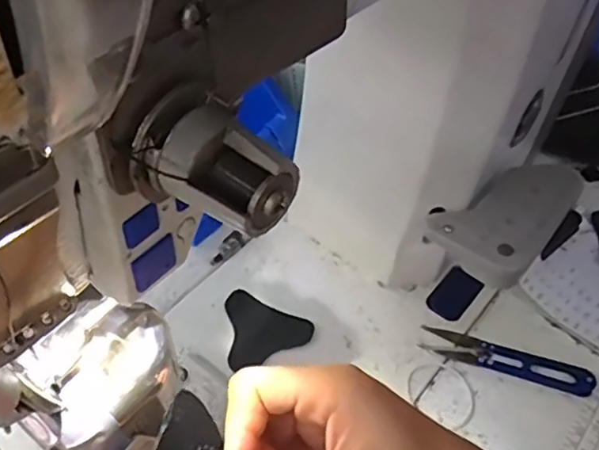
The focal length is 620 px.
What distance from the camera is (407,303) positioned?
47.7 centimetres

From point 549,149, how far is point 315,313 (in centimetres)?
29.2

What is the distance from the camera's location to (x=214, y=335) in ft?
1.482

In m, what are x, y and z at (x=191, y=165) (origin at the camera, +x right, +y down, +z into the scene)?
(-0.022, -0.012, 0.129)

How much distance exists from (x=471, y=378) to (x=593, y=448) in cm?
8.5

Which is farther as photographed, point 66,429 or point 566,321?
point 566,321

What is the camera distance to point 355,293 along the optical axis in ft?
1.570

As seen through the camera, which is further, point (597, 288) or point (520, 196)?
point (597, 288)

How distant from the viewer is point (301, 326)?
45.9 cm

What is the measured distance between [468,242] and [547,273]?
0.123 m

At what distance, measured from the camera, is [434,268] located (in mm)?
471

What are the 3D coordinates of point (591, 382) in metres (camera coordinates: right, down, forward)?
(0.197, 0.106, 0.421)

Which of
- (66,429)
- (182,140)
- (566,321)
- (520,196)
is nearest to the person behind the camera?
(182,140)

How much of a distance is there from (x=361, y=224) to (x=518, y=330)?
142 millimetres

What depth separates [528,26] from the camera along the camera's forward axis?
339 mm

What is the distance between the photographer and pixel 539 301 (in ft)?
1.548

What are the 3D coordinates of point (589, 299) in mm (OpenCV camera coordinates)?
(219, 56, 471)

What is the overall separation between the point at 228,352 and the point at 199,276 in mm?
71

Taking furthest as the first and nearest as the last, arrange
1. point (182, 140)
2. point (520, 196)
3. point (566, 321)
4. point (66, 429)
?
point (566, 321) > point (520, 196) > point (66, 429) > point (182, 140)

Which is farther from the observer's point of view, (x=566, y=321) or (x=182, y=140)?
(x=566, y=321)

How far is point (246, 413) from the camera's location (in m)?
0.249

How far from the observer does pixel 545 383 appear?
0.429 metres

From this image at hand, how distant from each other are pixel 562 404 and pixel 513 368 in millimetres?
38
